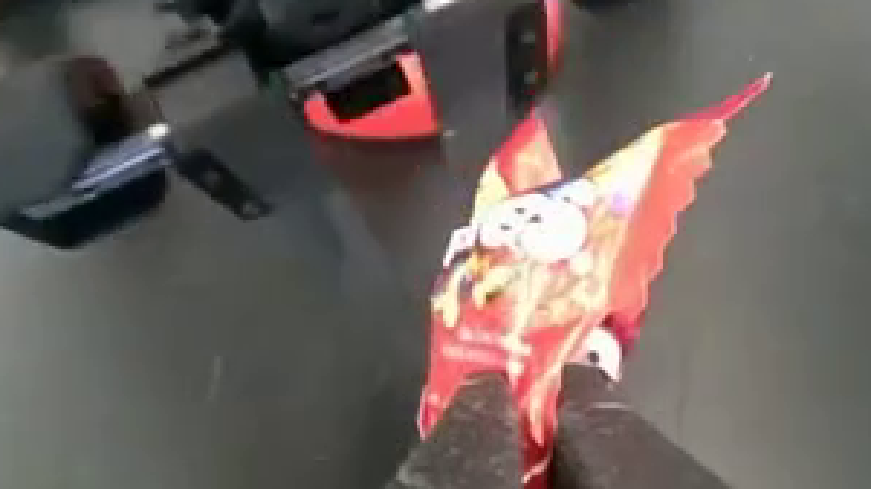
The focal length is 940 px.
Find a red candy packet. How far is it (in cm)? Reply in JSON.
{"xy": [562, 241], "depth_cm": 11.6}
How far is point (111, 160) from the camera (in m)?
0.210
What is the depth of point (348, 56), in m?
0.212
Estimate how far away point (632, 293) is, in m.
0.114
